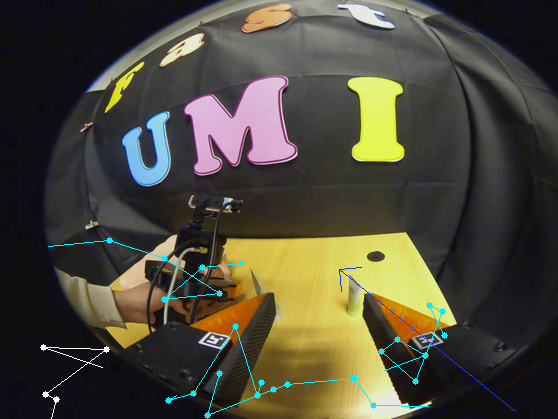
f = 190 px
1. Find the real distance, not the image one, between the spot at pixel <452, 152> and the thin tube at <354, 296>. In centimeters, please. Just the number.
58.2
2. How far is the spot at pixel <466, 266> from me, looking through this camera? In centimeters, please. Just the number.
38.4
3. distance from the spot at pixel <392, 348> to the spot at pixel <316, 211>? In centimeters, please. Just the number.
54.7
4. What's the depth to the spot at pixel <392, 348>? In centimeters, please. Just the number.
5.5
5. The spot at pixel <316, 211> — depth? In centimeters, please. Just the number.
59.4
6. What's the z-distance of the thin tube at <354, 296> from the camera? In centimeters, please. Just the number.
28.3
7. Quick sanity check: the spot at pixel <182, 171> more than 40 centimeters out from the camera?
Yep.
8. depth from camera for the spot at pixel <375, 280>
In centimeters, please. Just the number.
38.9
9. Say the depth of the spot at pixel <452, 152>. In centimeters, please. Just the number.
37.8
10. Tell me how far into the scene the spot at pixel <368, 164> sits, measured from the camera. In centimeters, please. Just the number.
47.9
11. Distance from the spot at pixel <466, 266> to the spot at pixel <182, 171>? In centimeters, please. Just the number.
111.7
